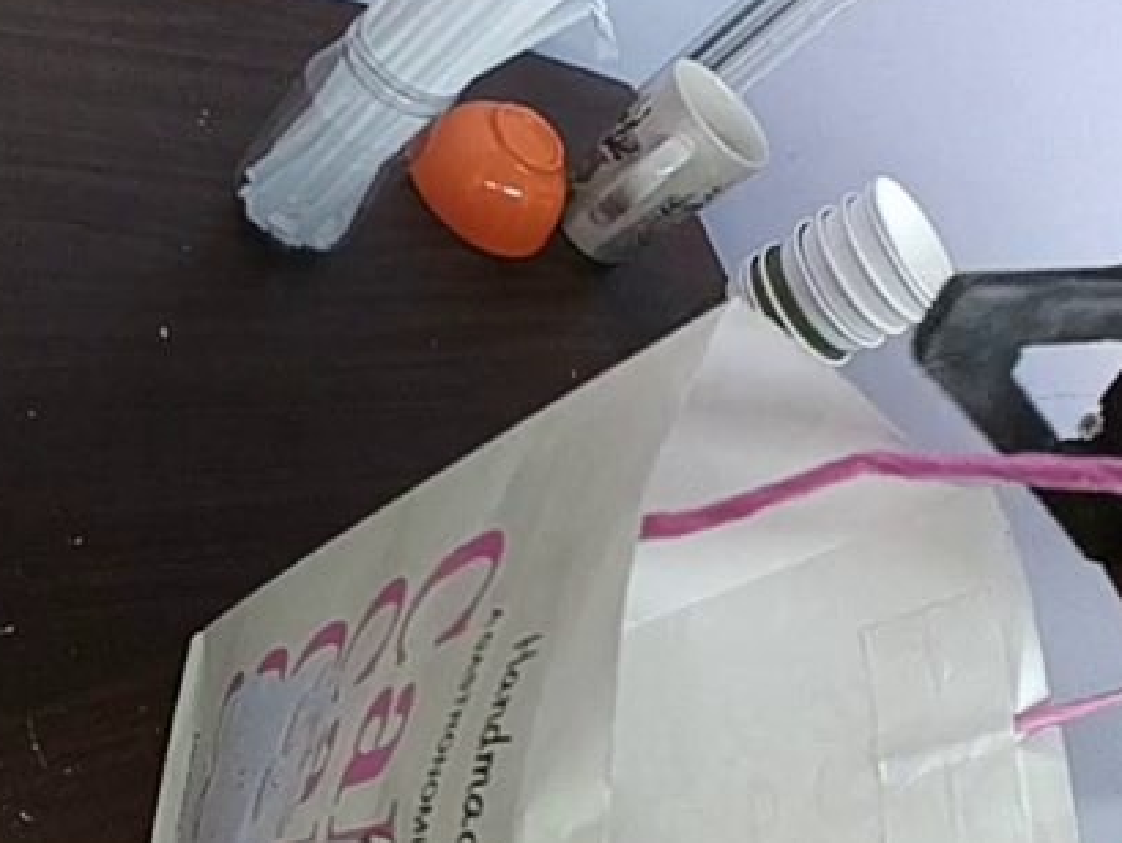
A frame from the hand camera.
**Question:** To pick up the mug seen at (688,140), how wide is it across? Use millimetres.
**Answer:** My estimate is 77 mm.

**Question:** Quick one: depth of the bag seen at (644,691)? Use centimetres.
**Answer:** It's 20.1 cm away.

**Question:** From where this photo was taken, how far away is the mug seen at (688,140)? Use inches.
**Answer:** It's 21.5 in away.

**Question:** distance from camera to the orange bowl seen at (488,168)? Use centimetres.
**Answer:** It's about 54.6 cm away.

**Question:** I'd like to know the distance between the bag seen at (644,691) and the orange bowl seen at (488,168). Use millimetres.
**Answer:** Estimated: 420 mm.

